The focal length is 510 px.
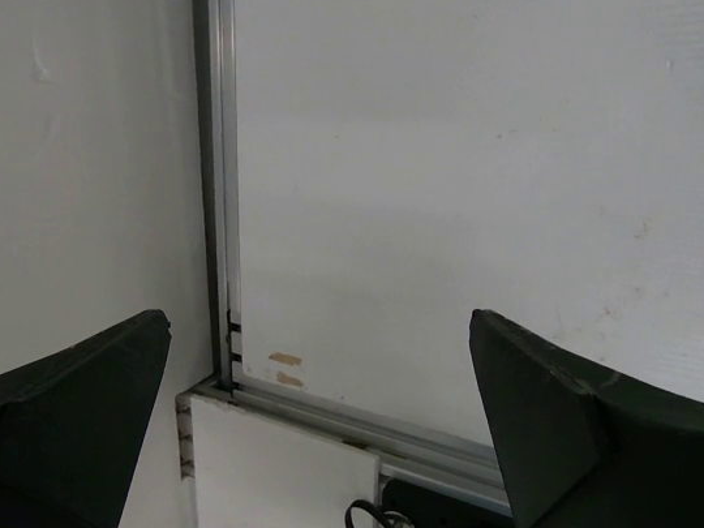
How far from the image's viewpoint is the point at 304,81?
0.359 m

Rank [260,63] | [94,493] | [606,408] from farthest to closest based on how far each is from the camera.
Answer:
1. [260,63]
2. [94,493]
3. [606,408]

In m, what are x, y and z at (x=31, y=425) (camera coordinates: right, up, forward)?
(-0.052, -0.026, 0.081)

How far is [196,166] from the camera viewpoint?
472 millimetres

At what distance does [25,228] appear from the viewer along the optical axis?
1.096 ft

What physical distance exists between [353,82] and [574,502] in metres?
0.306

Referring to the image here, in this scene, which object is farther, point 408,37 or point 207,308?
point 207,308

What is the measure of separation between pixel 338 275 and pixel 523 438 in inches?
10.99

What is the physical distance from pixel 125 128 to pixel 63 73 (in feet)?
0.205

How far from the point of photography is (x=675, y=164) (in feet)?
0.895

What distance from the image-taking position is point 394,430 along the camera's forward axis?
1.280ft

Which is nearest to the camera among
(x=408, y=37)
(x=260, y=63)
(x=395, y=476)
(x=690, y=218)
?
(x=690, y=218)

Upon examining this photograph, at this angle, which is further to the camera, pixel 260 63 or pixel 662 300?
pixel 260 63

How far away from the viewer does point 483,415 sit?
0.354 meters

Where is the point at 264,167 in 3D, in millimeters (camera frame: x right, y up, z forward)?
(-68, 74, 390)

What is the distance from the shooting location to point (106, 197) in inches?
15.31

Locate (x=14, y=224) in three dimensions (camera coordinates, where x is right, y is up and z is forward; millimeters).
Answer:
(-223, 26, 327)

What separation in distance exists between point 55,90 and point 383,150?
8.99 inches

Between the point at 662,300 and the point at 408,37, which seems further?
the point at 408,37

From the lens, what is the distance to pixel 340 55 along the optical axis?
343 mm

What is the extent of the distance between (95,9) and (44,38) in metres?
0.049

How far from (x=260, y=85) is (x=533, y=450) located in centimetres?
33.8

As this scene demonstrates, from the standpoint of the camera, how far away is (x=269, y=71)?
36.9 centimetres
